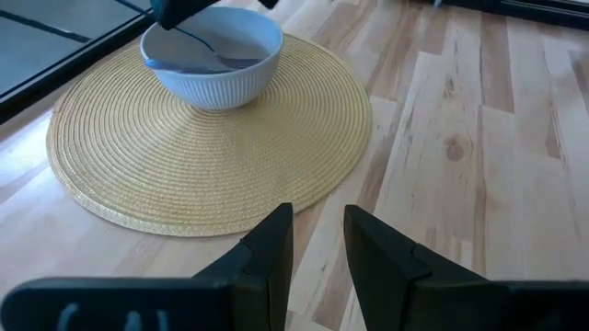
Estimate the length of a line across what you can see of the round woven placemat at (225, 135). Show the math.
Real size ≈ 35.3 cm
Edge pixels: (47, 147), (370, 127)
Apparent size = √((370 − 47)² + (147 − 127)²) = 324 px
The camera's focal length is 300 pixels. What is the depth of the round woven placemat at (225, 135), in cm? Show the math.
Distance from the camera = focal length × real size ÷ apparent size = 300 × 35.3 ÷ 324 = 32.7 cm
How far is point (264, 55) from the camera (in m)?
0.357
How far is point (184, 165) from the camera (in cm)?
30.2
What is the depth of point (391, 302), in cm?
6.8
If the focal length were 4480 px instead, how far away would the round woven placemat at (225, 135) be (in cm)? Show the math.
Distance from the camera = focal length × real size ÷ apparent size = 4480 × 35.3 ÷ 324 = 488.1 cm
